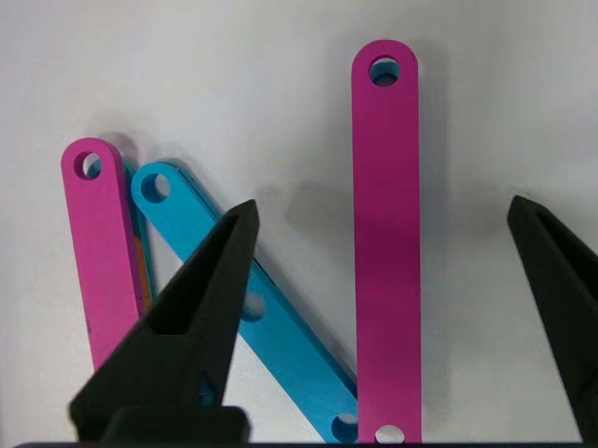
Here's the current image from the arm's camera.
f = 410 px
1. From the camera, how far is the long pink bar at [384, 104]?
approximately 118 millimeters
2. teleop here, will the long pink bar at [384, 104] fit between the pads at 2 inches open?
yes
